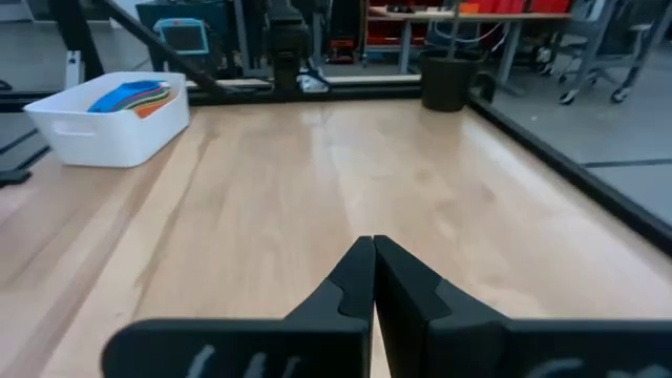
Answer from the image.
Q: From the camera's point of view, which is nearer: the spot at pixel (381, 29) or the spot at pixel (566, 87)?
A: The spot at pixel (566, 87).
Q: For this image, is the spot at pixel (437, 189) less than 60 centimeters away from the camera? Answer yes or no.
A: Yes.
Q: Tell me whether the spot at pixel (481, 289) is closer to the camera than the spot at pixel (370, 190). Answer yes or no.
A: Yes.
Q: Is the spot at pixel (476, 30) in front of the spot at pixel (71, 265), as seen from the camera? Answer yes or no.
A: No.
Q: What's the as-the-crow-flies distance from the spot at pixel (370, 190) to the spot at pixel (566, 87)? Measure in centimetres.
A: About 395.3 centimeters.
